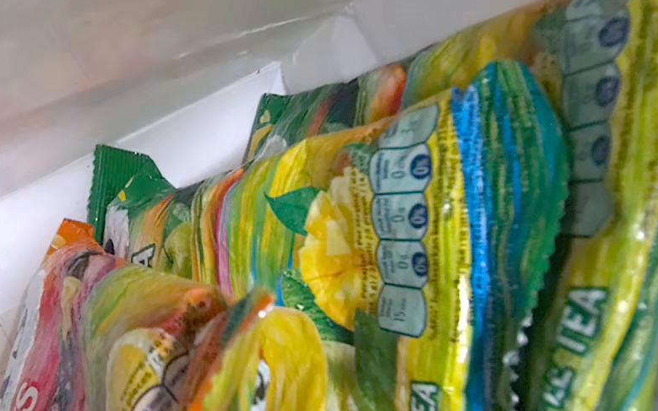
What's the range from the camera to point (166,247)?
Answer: 14.2 cm.
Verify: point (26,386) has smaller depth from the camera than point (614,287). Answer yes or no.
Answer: No.
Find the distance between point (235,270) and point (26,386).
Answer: 6.4 cm.
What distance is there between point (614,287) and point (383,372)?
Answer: 3.7 cm.
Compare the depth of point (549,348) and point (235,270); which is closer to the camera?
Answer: Point (549,348).
